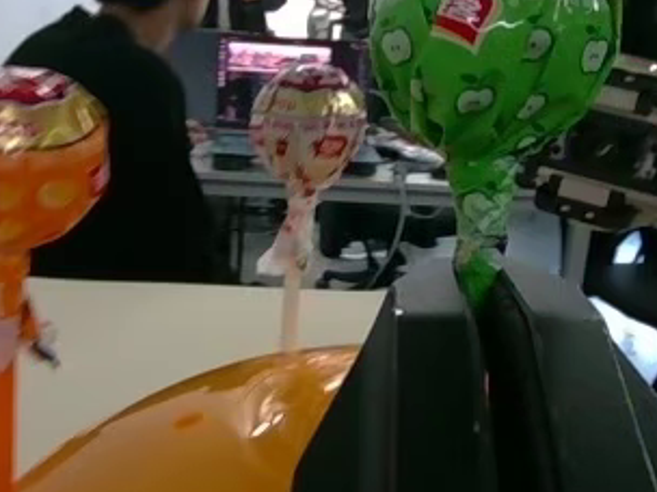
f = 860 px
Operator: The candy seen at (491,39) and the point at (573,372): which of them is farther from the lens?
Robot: The candy seen at (491,39)
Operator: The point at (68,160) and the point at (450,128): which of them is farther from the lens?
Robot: The point at (68,160)
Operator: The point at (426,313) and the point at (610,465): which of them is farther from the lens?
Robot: The point at (426,313)
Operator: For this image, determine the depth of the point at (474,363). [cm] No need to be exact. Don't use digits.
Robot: Seven centimetres
